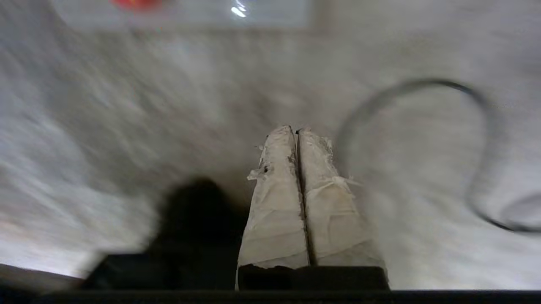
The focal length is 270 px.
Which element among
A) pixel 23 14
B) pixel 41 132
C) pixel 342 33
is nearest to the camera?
pixel 342 33

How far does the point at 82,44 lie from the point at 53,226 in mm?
610

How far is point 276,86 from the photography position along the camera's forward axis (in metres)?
0.39

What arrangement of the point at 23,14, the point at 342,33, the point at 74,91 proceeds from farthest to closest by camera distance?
1. the point at 74,91
2. the point at 23,14
3. the point at 342,33

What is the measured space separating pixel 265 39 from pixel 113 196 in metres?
0.51

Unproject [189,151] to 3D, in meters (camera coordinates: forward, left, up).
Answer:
(0.492, 0.148, 0.005)

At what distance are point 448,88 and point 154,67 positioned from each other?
0.41 m

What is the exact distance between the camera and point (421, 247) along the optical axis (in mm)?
569

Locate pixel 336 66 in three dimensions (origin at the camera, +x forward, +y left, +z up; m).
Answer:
(0.354, -0.086, 0.114)

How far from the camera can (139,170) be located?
0.55m

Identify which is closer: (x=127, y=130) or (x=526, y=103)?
(x=526, y=103)

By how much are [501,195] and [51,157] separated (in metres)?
0.85

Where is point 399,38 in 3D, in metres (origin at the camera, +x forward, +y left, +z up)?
(0.320, -0.153, 0.137)

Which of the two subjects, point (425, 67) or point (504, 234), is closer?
point (425, 67)

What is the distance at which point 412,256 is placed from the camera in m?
0.59

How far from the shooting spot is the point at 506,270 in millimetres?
574

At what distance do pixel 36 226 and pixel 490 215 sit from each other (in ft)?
3.62

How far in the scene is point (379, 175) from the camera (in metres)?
0.45

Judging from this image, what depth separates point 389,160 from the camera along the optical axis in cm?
43.2

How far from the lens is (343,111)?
39.2cm

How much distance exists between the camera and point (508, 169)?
407mm

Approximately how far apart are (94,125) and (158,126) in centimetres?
12.9

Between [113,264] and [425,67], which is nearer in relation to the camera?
[425,67]
